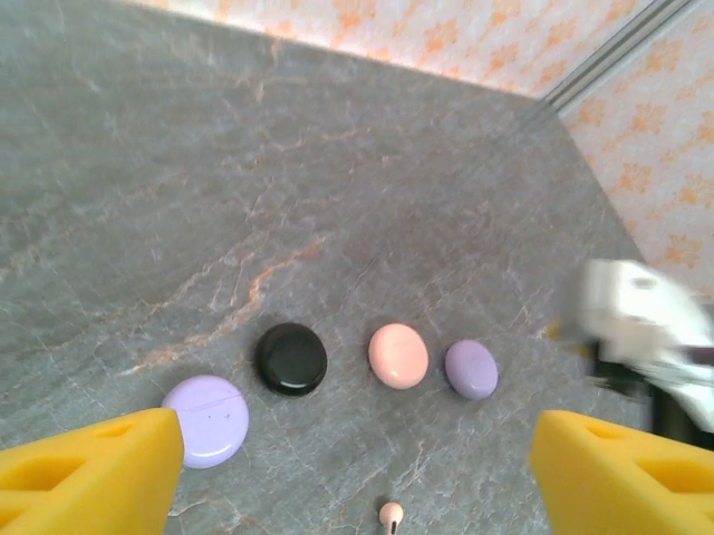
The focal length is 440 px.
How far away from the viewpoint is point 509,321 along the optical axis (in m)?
0.442

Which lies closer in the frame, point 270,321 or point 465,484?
point 270,321

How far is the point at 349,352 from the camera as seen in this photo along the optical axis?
12.91 inches

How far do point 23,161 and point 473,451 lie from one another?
37.4 cm

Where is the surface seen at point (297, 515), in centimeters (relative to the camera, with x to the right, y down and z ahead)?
(-3.2, 14.7, 25.8)

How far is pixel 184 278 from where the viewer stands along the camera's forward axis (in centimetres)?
28.8

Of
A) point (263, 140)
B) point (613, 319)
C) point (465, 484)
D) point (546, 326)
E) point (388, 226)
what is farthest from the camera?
point (546, 326)

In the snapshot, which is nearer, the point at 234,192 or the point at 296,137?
the point at 234,192

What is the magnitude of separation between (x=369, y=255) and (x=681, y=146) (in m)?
0.608

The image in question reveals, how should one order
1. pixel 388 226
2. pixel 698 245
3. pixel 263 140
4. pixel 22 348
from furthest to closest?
pixel 698 245 > pixel 388 226 > pixel 263 140 > pixel 22 348

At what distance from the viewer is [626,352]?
0.175 meters

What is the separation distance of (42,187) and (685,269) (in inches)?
32.88

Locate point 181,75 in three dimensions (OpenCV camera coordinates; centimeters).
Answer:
(-14.3, -16.2, 36.6)

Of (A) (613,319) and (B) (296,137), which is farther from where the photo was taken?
(B) (296,137)

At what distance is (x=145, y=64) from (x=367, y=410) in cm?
32.3

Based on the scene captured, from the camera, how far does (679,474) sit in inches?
2.77

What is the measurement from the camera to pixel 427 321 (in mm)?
384

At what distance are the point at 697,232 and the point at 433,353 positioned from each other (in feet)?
1.875

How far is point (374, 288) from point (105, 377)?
206 millimetres

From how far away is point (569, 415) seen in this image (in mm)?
87

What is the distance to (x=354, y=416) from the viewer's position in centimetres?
30.7

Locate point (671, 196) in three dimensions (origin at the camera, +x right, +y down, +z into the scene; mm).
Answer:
(511, -115, 695)

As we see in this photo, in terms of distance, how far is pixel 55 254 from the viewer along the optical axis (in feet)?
0.833
